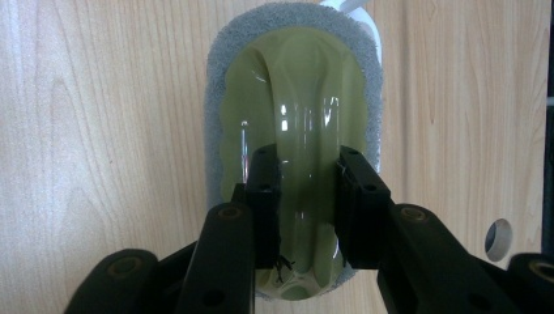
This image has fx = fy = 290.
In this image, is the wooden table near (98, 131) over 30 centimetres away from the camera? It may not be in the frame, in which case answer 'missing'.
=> No.
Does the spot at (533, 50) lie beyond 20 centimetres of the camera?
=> Yes.
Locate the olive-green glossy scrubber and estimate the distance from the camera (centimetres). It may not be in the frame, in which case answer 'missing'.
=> (301, 98), 9 centimetres
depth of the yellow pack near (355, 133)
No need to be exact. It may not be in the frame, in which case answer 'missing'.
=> missing
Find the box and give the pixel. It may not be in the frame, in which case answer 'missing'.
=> missing
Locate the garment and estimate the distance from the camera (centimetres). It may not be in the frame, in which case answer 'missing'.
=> missing
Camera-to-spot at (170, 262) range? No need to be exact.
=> 7 centimetres.
